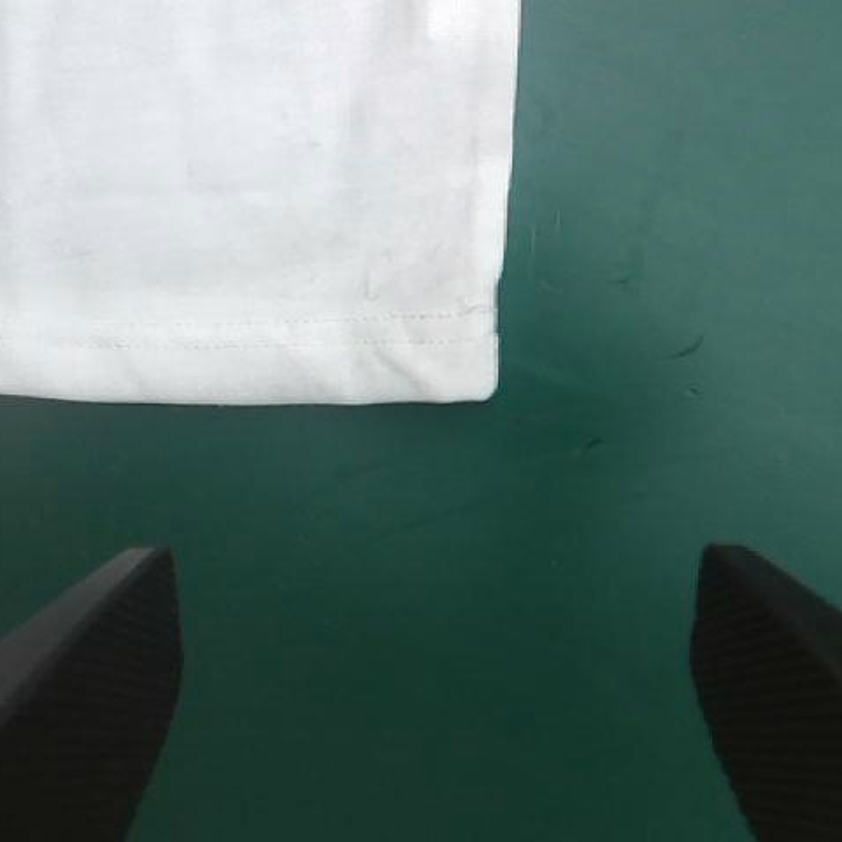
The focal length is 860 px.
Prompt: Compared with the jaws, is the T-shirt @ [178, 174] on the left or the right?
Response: Left

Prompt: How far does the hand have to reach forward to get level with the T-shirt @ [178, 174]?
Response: 11.6 cm

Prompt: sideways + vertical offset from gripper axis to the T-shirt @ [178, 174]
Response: Left by 6.2 cm / up by 4.5 cm

